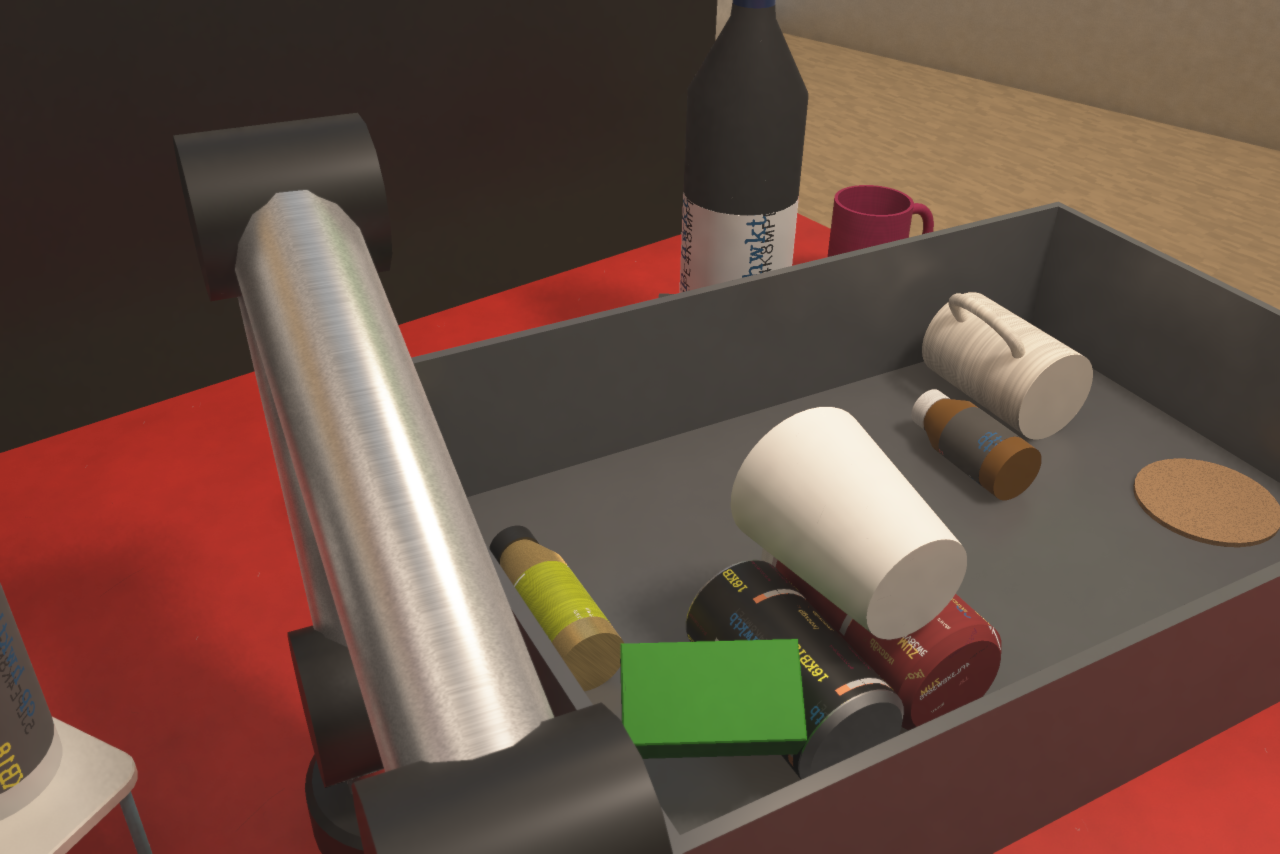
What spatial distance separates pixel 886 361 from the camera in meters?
0.963

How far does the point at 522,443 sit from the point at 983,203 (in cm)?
276.1

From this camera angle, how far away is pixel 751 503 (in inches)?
24.72

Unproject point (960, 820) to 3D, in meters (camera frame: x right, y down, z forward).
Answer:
(0.151, 0.186, 0.552)

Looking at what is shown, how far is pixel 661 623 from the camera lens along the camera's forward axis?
0.719 m

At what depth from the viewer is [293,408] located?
1.437 ft

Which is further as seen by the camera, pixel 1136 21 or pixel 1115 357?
pixel 1136 21

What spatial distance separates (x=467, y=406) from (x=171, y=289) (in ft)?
1.285

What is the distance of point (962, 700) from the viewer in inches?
25.27

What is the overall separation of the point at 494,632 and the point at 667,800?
270mm

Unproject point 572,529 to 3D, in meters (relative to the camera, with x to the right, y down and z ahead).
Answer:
(-0.046, 0.069, 0.793)

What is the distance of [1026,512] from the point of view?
0.817 m

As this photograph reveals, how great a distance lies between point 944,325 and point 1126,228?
2534mm

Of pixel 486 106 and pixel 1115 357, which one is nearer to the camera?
pixel 1115 357

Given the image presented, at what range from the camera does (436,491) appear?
412mm

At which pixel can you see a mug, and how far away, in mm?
(1007,365), 870 mm

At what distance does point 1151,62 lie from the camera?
3.814m

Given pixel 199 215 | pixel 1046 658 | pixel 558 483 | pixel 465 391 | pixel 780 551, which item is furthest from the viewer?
pixel 558 483
